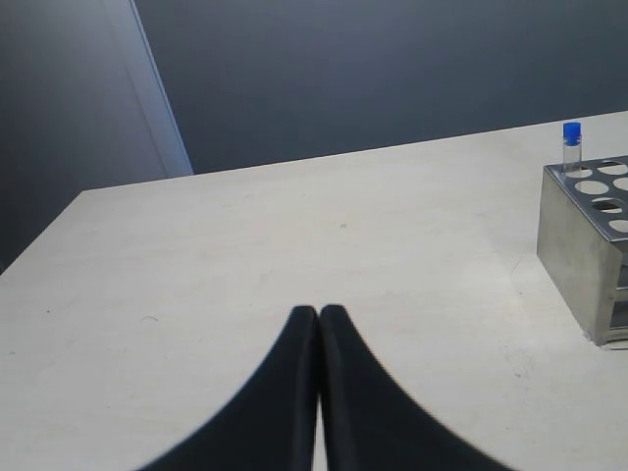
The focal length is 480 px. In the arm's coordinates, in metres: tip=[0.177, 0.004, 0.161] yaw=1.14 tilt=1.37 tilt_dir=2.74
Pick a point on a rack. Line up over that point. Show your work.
Rack: at (569, 246)
Going straight down, the gripper lands: below the image
Gap right in the image ≈ 0.172 m
Gap up in the image ≈ 0.214 m
Image right, in the arm's axes = (cos(yaw), sin(yaw)) = (cos(1.14), sin(1.14)) = (0.418, 0.909)
Image up, in the arm's axes = (-sin(yaw), cos(yaw)) = (-0.909, 0.418)
Move = gap right × image right + gap up × image up = 0.172 × (0.418, 0.909) + 0.214 × (-0.909, 0.418) = (-0.123, 0.246) m
Goal = tip + move = (0.177, 0.004) + (-0.123, 0.246) = (0.054, 0.250) m
Length of the move = √((-0.123)² + 0.246²) = 0.275 m
Lined up before the move (within 0.02 m)? 0.275 ≥ 0.02, so no
